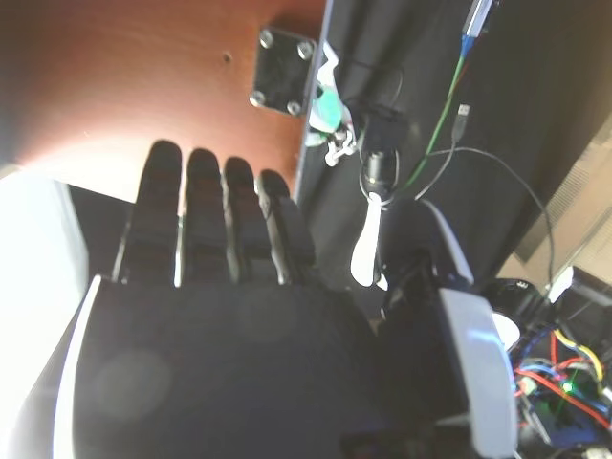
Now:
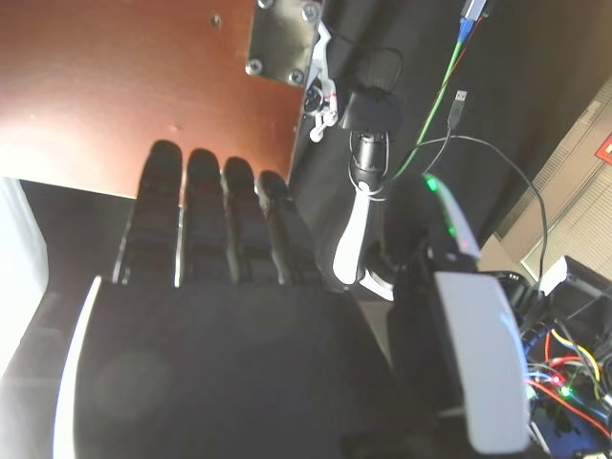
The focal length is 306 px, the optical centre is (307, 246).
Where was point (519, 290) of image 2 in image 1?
[527, 298]
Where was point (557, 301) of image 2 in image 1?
[564, 307]
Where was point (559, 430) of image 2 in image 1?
[561, 423]
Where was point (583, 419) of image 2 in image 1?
[585, 412]
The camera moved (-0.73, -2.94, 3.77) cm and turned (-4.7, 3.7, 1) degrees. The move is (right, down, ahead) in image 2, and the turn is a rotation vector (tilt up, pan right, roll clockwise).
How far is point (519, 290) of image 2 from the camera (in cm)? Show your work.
In image 1: (527, 298)
Lens distortion: too large to triangulate
Depth: about 43.8 cm
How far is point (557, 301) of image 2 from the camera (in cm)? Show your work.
In image 1: (564, 307)
Lens distortion: too large to triangulate
Depth: about 38.6 cm
